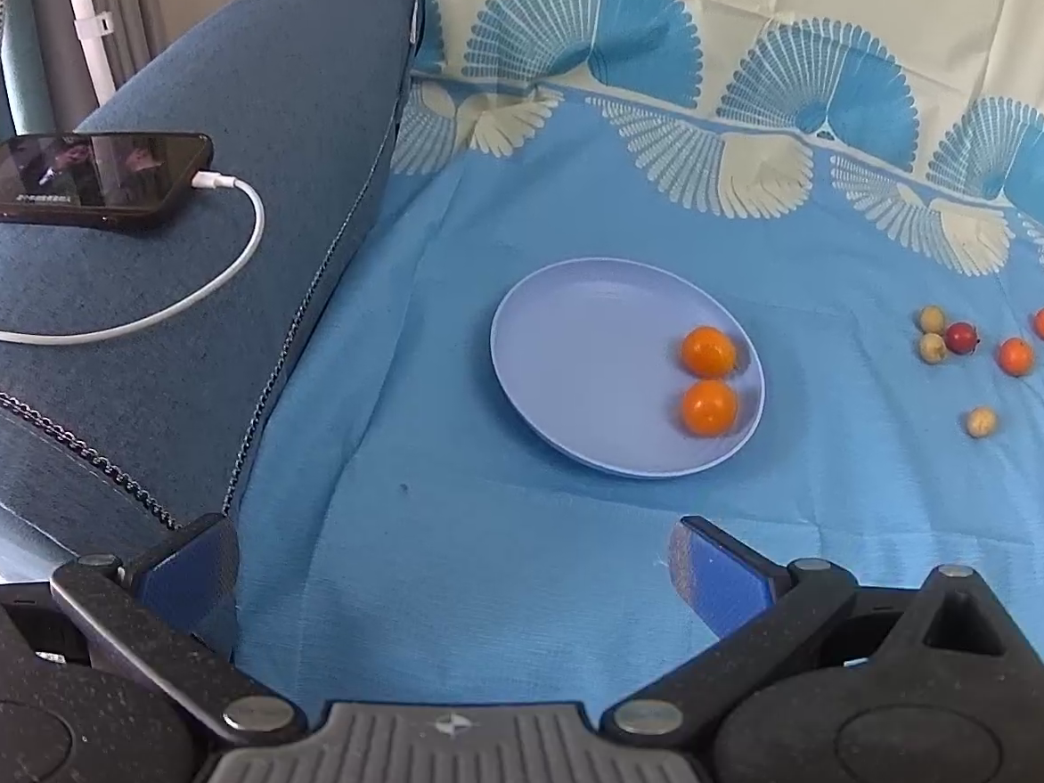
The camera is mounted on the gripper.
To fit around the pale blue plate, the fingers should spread 0.191 meters.
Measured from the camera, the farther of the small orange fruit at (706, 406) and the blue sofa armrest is the small orange fruit.
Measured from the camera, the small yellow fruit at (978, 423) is 0.408 meters away.
